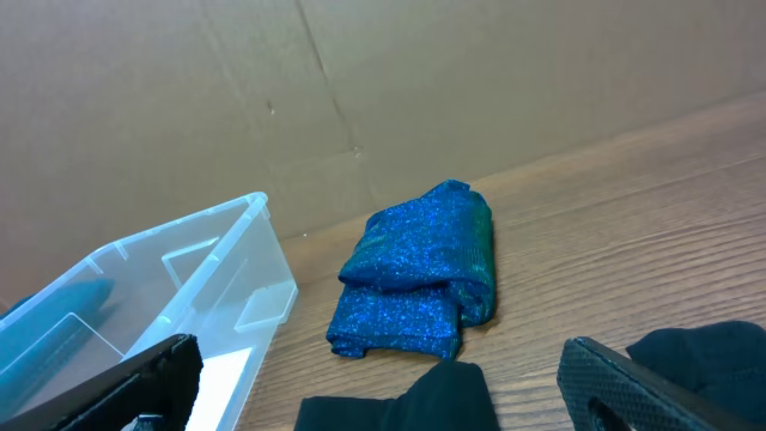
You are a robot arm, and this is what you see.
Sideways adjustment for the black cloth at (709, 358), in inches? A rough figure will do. 8 in right to line up with the black cloth at (709, 358).
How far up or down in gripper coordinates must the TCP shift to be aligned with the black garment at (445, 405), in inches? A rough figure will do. The up/down offset of the black garment at (445, 405) from the tool axis, in the gripper's frame, is 6 in down.
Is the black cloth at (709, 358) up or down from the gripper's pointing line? To aim directly at the black cloth at (709, 358), the end effector must shift, in its own frame, down.
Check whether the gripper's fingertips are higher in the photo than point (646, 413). Yes.
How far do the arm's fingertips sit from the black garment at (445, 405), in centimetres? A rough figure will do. Around 21 cm to the black garment at (445, 405).
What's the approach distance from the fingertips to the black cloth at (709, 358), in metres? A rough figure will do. 0.11 m from the fingertips.
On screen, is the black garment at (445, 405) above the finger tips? No.
